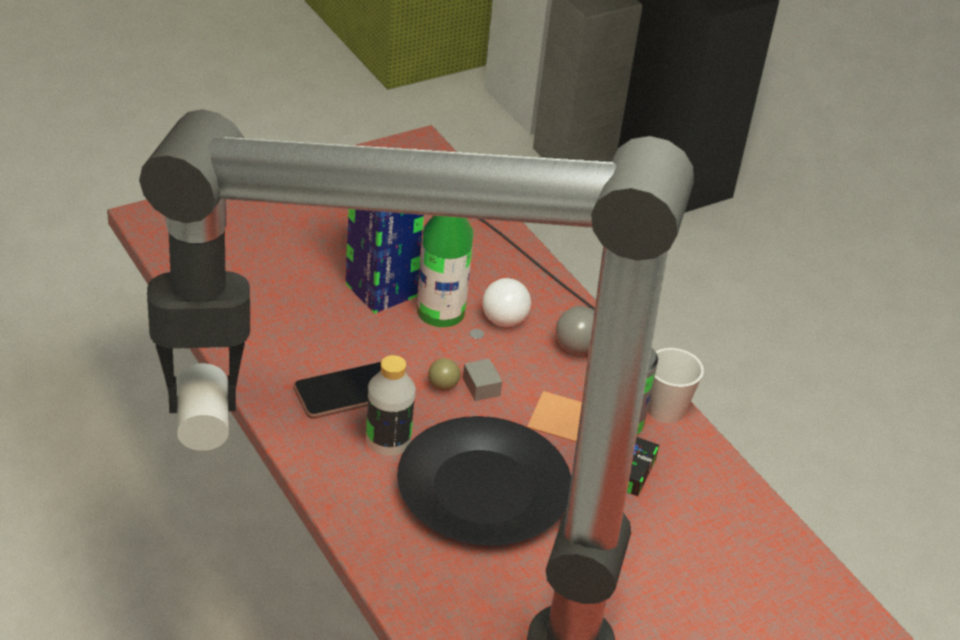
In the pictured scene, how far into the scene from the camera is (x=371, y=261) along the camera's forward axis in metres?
2.18

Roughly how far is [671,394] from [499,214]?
28.07 inches

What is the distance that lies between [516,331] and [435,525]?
15.51 inches

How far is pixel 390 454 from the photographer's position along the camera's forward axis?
2021 mm

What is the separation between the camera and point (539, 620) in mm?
1802

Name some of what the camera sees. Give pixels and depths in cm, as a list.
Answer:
- plate [484,480]: 199.9 cm
- phone [336,390]: 209.1 cm

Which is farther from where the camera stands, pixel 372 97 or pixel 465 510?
pixel 372 97

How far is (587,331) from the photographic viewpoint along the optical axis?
215.2 centimetres

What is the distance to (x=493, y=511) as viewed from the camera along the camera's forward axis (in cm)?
196.1

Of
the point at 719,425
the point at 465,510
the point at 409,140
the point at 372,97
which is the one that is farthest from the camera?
the point at 372,97

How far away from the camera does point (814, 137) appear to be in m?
4.05

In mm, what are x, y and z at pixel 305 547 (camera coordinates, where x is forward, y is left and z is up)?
(2897, 315, -410)

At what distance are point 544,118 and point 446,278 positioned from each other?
1.72 meters

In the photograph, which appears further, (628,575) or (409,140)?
(409,140)

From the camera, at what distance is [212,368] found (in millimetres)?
1732

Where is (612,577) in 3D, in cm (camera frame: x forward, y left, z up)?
(165.1, -13.6, -26.5)

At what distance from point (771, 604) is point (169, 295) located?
0.80 m

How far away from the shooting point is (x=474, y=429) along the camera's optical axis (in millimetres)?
2051
